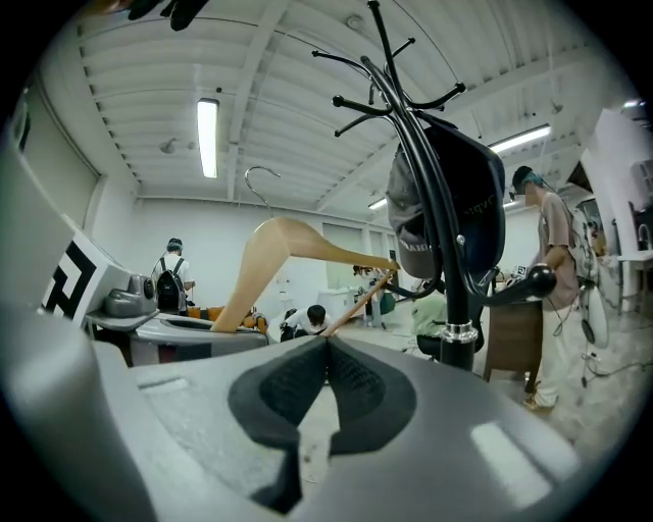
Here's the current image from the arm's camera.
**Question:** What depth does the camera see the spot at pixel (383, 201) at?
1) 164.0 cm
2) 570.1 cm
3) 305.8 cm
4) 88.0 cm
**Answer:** 3)

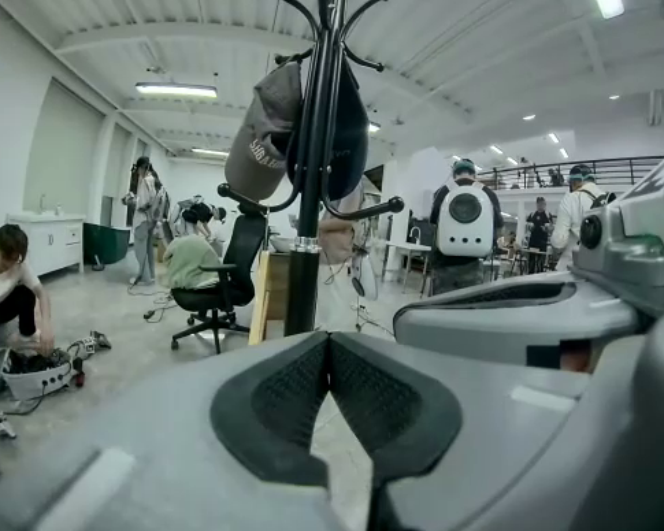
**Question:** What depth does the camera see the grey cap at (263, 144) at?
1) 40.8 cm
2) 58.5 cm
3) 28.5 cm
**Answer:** 3)

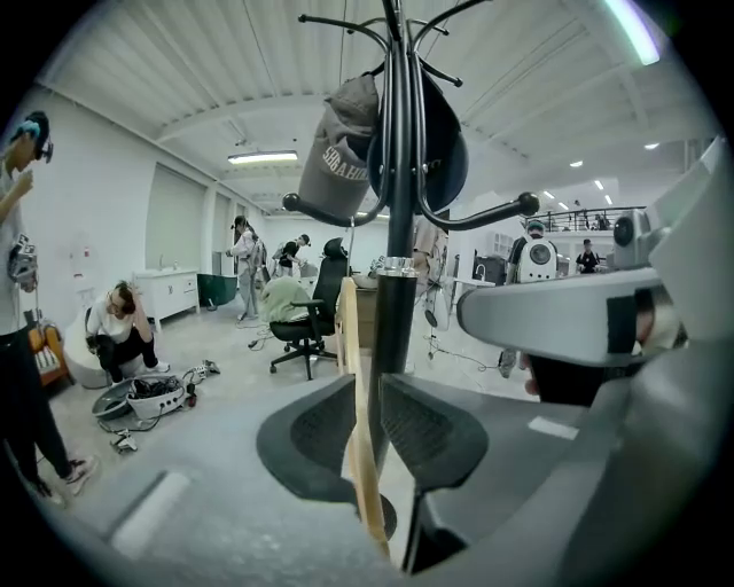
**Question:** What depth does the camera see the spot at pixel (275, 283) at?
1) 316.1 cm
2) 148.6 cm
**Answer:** 2)

